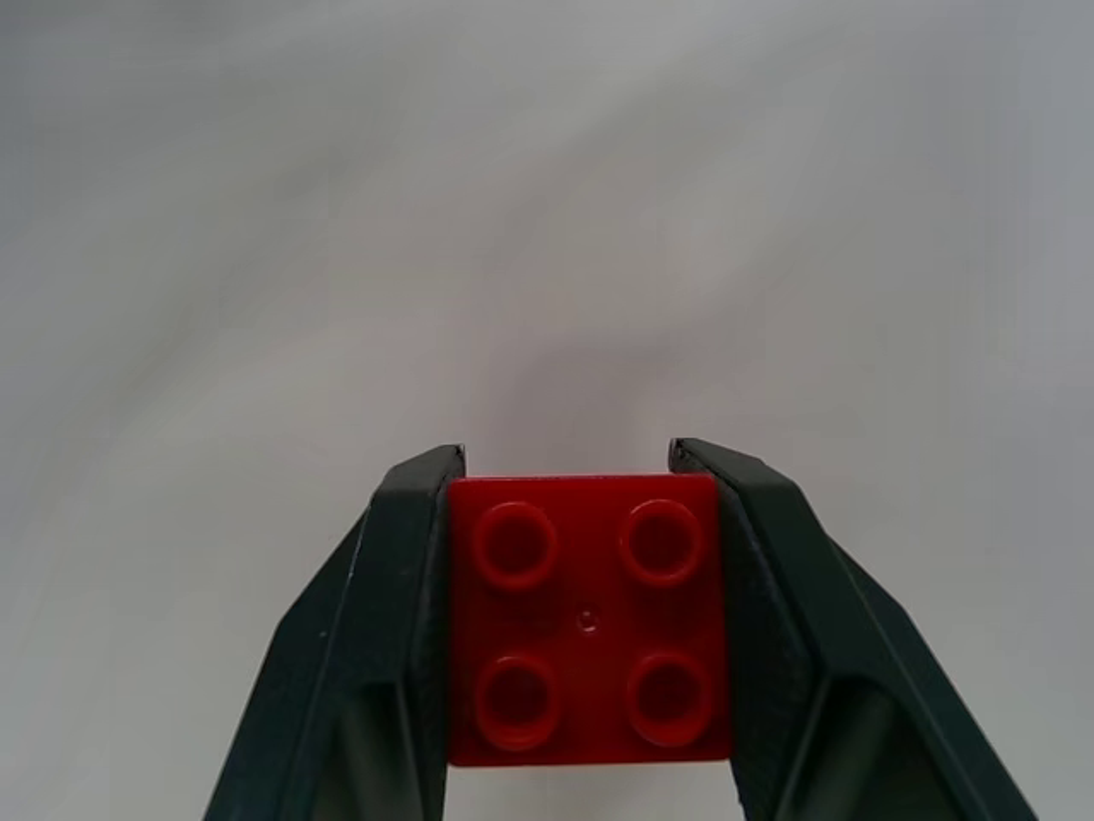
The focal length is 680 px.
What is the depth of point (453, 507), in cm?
7.7
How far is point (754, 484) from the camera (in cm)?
7.4
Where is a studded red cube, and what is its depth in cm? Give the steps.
Pixel: (587, 649)
Opposite edges: (584, 477), (590, 761)
Span in the image = sqrt((590 - 584)^2 + (761 - 477)^2) = 284 px
Real span: about 3.0 cm
Distance from the camera = focal length * real span / span in the image = 680 * 3.0 / 284 = 7.2 cm
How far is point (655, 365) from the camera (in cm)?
14.2
